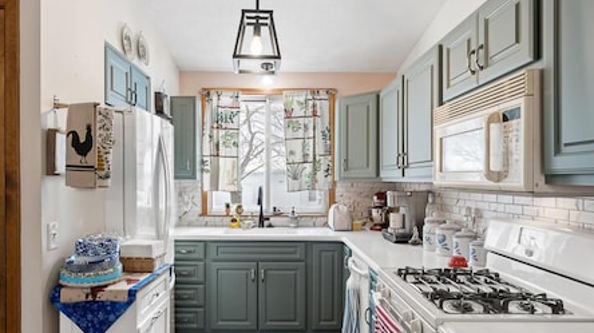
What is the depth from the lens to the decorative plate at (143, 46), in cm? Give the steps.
Edges: (140, 32), (144, 65)
Actual size parallel to the image plane ≈ 23.2 cm
Apparent size = √((144 − 140)² + (65 − 32)²) = 33 px
Focal length ≈ 470 px
Distance = focal length × actual size / apparent size = 470 × 23.2 / 33 = 330.4 cm
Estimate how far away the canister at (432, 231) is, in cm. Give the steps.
Edges: (436, 217), (426, 250)
Actual size parallel to the image plane ≈ 23.2 cm
Apparent size = √((436 − 426)² + (250 − 217)²) = 34 px
Distance = focal length × actual size / apparent size = 470 × 23.2 / 34 = 320.7 cm
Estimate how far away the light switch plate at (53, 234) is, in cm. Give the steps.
Edges: (52, 221), (52, 250)
Actual size parallel to the image plane ≈ 12.6 cm
Apparent size = 250 − 221 = 29 px
Distance = focal length × actual size / apparent size = 470 × 12.6 / 29 = 204.2 cm
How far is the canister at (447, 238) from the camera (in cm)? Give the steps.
Edges: (450, 221), (439, 254)
Actual size parallel to the image plane ≈ 22.0 cm
Apparent size = √((450 − 439)² + (254 − 221)²) = 35 px
Distance = focal length × actual size / apparent size = 470 × 22.0 / 35 = 295.4 cm
